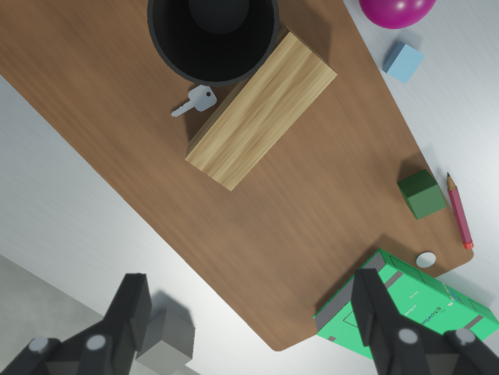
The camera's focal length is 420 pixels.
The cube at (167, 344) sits 35.1 centimeters from the gripper's fingertips.
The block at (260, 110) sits 21.7 centimeters from the gripper's fingertips.
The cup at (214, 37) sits 24.1 centimeters from the gripper's fingertips.
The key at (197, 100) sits 25.0 centimeters from the gripper's fingertips.
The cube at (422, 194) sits 29.2 centimeters from the gripper's fingertips.
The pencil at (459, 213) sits 35.2 centimeters from the gripper's fingertips.
